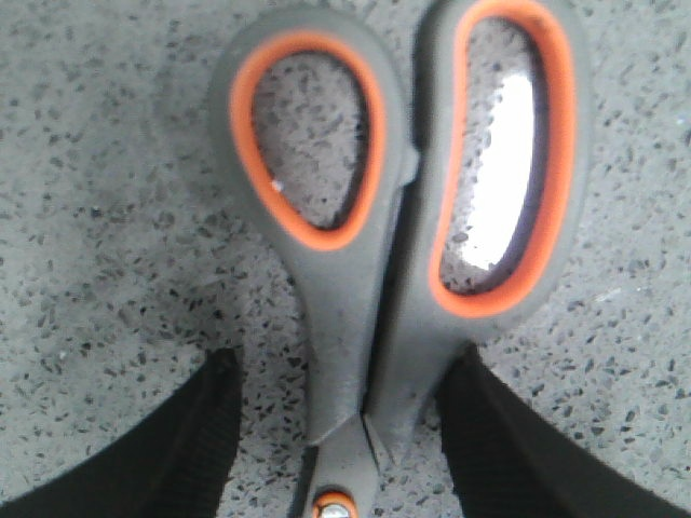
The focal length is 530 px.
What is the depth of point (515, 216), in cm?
12.1
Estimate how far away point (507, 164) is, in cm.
11.9
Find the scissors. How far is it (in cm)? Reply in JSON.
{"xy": [361, 416], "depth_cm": 12.5}
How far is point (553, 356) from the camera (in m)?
0.13
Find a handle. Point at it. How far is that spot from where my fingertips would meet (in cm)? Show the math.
Where the fingertips would meet: pixel (344, 388), depth ≈ 11.6 cm
Handle: pixel (421, 345), depth ≈ 11.9 cm
Forward = object depth − fingertip depth = 11.9 − 11.6 = 0.3 cm
Right of the fingertips ≈ 1.7 cm
Down from the fingertips ≈ -0.9 cm
Distance = √(forward² + right² + down²) = √(0.3² + 1.7² + (-0.9)²) = 1.9 cm
